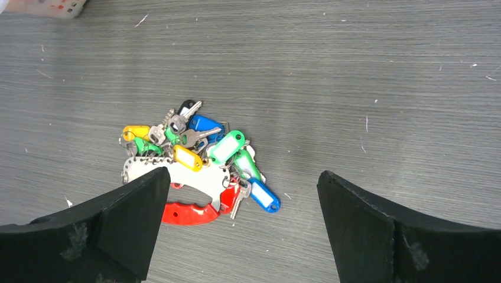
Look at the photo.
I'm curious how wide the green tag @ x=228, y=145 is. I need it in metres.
0.022 m
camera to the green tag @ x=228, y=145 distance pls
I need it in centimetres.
29.3 cm
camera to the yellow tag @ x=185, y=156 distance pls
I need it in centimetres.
29.8 cm
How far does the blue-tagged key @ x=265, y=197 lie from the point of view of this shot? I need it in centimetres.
29.0 cm
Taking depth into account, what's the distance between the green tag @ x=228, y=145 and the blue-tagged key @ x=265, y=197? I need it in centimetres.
7.2 cm
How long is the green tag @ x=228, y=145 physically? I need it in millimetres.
47 mm
